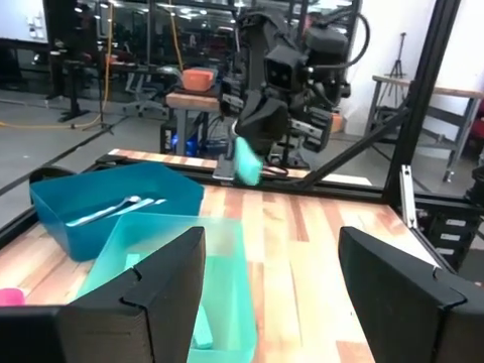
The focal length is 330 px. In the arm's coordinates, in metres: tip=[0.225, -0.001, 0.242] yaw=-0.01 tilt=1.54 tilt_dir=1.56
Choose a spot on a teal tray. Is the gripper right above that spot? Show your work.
Teal tray: pixel (143, 231)
Going straight down, the gripper lands: below the picture
Gap right in the picture ≈ -0.138 m
Gap up in the picture ≈ 0.348 m
Picture right, in the arm's axes = (cos(yaw), sin(yaw)) = (cos(-0.01), sin(-0.01)) = (1.000, -0.010)
Picture up, in the arm's axes = (-sin(yaw), cos(yaw)) = (0.010, 1.000)
Move = gap right × picture right + gap up × picture up = -0.138 × (1.000, -0.010) + 0.348 × (0.010, 1.000) = (-0.135, 0.349) m
Goal = tip + move = (0.225, -0.001) + (-0.135, 0.349) = (0.090, 0.348) m
Length of the move = √((-0.135)² + 0.349²) = 0.374 m
Lined up (within 0.02 m)? 0.374 ≥ 0.02, so no
